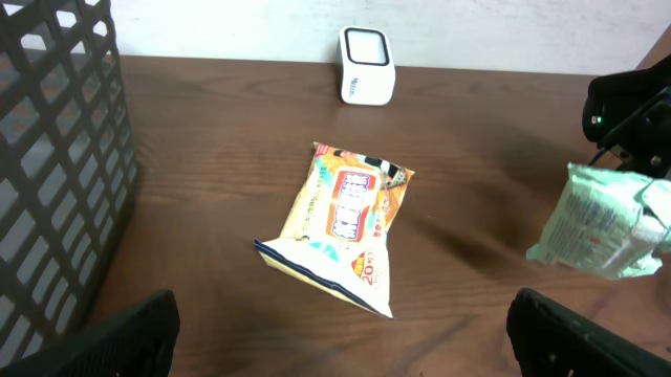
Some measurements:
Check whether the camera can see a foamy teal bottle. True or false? false
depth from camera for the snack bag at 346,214 The camera is 362 millimeters from the snack bag at 346,214.
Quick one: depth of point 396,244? About 380 millimeters from the camera.
